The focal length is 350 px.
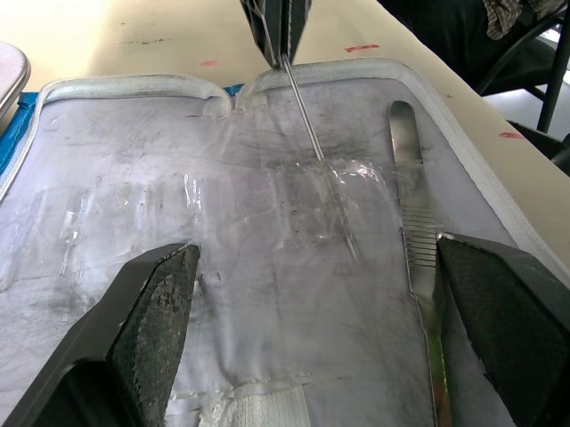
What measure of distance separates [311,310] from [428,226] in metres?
0.046

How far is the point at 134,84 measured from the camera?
0.504ft

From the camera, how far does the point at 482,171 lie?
0.119 metres

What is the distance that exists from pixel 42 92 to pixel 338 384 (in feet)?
0.542

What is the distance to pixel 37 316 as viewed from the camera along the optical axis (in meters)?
0.096

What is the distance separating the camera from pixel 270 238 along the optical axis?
0.111m

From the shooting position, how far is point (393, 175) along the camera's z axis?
0.123 metres

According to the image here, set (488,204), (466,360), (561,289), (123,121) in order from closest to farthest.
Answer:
(561,289) → (466,360) → (488,204) → (123,121)

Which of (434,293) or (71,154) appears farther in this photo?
(71,154)

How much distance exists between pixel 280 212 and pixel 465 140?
0.245ft

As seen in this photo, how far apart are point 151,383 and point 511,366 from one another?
0.236 feet

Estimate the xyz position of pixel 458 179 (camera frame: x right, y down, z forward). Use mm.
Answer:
(60, -11, 120)

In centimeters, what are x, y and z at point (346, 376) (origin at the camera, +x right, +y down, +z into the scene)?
(1.5, 4.1, 8.5)

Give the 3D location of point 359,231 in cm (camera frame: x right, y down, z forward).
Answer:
(2.4, 0.7, 11.4)

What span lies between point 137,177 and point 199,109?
43mm

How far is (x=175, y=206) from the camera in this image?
12.0 cm

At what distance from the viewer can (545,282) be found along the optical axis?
0.066 m

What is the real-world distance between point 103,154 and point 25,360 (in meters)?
0.077

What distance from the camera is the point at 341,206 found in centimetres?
11.9

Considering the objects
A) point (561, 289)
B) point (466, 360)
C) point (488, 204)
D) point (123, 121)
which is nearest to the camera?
point (561, 289)

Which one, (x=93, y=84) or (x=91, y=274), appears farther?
(x=93, y=84)

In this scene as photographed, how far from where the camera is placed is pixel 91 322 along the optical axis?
0.199 ft

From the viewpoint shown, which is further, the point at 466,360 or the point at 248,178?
the point at 248,178
